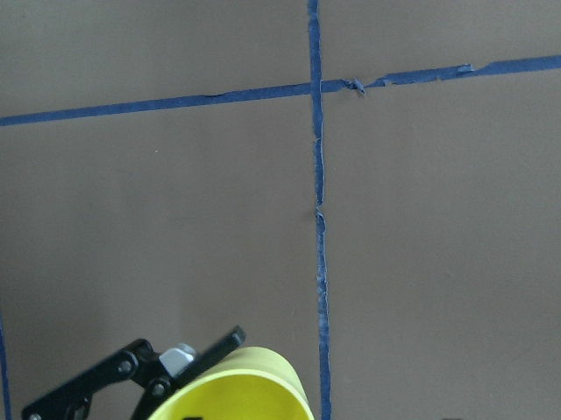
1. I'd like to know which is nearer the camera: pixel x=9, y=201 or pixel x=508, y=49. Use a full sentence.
Of pixel x=508, y=49 and pixel x=9, y=201, the one nearer the lens is pixel x=508, y=49.
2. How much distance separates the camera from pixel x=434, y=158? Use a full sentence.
From the lens, pixel x=434, y=158 is about 334mm away.
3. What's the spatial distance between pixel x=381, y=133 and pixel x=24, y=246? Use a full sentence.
As the crow flies, pixel x=381, y=133 to pixel x=24, y=246 is 412mm.
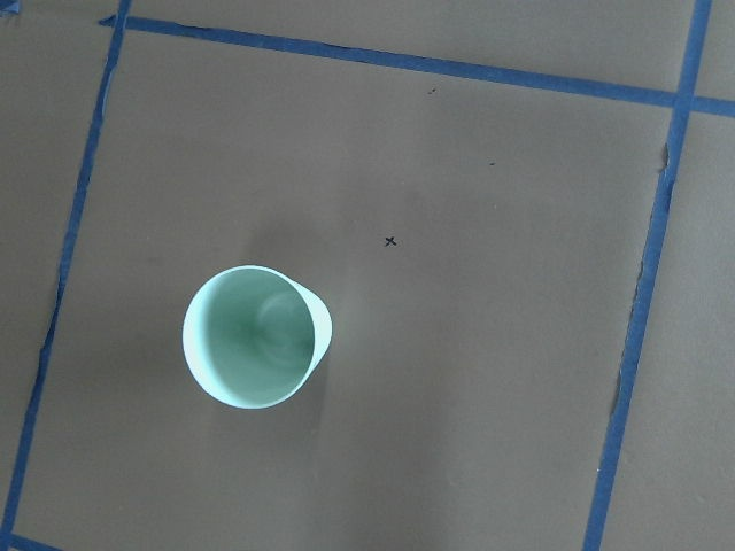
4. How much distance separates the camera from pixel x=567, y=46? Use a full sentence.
From the lens, pixel x=567, y=46 is about 349mm away.
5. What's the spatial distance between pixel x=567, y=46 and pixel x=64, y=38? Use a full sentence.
As the crow flies, pixel x=567, y=46 to pixel x=64, y=38 is 368mm.
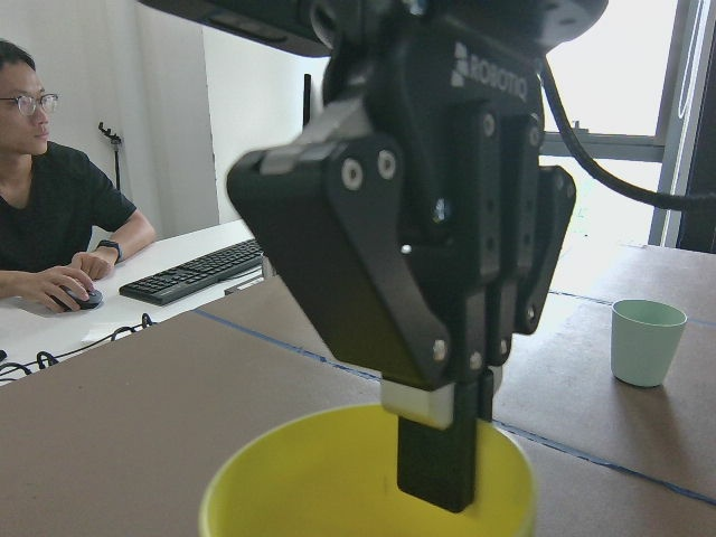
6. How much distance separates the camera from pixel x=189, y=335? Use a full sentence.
From the lens, pixel x=189, y=335 is about 729mm away.
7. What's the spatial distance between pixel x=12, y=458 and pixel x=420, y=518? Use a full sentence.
As the crow flies, pixel x=12, y=458 to pixel x=420, y=518 is 494mm.
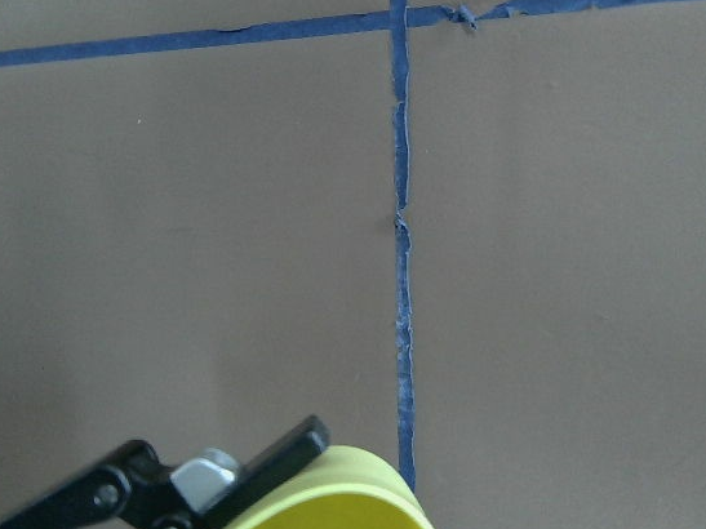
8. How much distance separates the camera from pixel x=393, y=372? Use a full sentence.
From the lens, pixel x=393, y=372 is about 355mm away.
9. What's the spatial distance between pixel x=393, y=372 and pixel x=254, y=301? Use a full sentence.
As the crow flies, pixel x=393, y=372 to pixel x=254, y=301 is 95mm.
